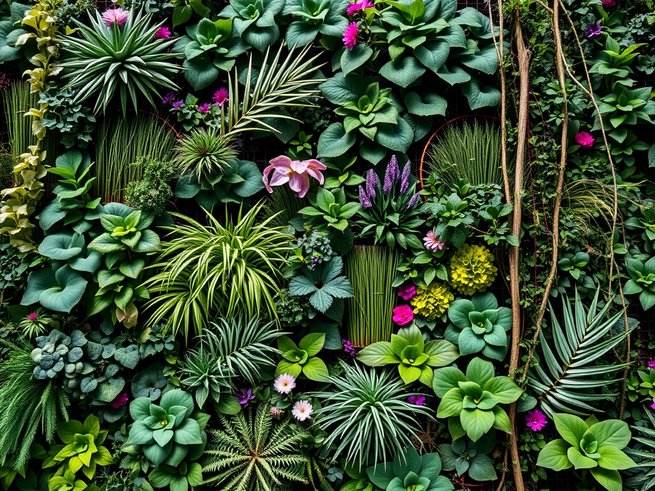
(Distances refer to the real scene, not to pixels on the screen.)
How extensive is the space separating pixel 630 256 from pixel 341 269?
5.30ft

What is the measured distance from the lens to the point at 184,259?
8.42ft

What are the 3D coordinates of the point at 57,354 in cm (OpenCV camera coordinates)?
(-138, 56, 249)

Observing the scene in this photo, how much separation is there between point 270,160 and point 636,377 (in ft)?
7.64

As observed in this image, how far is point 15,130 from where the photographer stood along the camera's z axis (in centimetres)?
279

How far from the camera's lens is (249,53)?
2.81m

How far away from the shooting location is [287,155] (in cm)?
288

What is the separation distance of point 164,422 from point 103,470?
470mm

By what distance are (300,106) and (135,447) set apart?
2034mm

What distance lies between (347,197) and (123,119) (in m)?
1.37

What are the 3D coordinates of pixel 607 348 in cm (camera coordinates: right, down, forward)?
(143, 53, 249)

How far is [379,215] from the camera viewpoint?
8.81 ft

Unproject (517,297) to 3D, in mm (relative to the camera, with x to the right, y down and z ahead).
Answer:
(1013, 278, 2598)

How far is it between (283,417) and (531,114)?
218cm

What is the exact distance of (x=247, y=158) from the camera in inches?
114

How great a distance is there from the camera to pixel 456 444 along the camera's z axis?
2.55 m

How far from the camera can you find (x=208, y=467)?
243cm

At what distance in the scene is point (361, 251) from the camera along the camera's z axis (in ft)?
8.98
